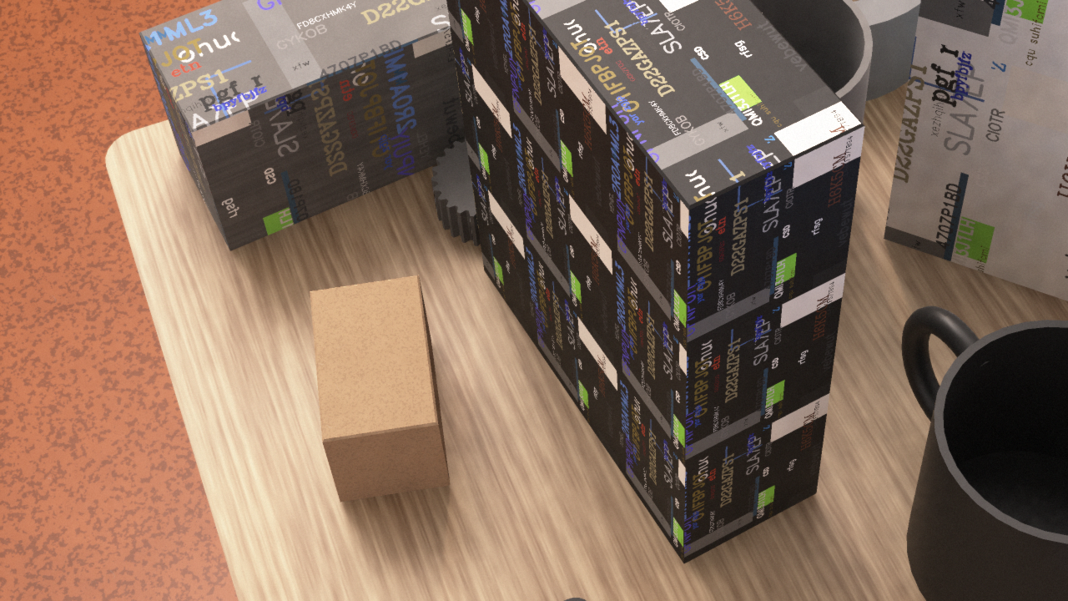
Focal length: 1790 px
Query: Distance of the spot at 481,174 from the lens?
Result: 68.2 centimetres.
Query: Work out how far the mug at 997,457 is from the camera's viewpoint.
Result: 67.7 centimetres.
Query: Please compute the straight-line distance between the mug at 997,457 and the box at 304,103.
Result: 30.4 centimetres.
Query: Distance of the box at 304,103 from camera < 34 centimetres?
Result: Nope.
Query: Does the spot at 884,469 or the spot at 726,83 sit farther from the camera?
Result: The spot at 884,469.
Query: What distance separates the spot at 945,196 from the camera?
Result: 70.7 centimetres.
